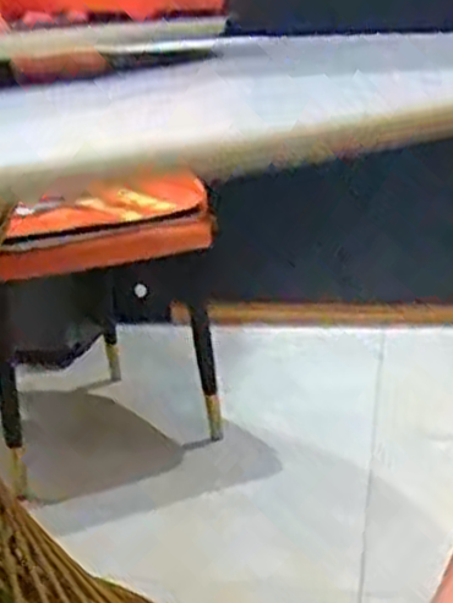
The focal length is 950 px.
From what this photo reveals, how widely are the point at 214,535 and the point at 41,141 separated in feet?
3.97

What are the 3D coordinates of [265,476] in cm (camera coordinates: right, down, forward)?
(7.6, 34.1, 183.5)

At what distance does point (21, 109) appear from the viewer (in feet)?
1.97

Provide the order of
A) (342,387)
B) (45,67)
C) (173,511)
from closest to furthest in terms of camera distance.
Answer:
(45,67), (173,511), (342,387)

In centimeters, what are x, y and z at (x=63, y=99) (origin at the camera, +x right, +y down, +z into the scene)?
(-10.6, -12.7, 64.1)

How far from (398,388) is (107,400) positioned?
691 mm

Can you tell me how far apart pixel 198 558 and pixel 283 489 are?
0.24m

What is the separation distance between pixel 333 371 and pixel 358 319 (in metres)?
0.12

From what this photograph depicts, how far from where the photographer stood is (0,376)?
1.74 metres

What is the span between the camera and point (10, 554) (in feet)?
3.12

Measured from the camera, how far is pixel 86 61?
0.65 metres

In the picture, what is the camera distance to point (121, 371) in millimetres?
2316

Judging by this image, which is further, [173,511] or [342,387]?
[342,387]

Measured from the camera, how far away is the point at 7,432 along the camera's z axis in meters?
1.76

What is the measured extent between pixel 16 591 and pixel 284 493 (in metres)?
0.95

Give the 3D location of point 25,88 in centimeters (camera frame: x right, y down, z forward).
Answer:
(-12.1, -12.5, 59.6)

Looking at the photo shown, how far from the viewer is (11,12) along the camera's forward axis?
67.3 cm

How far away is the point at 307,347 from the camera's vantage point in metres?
2.02

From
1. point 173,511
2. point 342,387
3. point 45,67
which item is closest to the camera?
point 45,67

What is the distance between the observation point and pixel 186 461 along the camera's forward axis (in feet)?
5.91

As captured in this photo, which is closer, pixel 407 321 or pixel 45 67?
pixel 45 67

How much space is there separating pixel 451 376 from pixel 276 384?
38.9 centimetres

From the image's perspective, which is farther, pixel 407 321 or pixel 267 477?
pixel 407 321
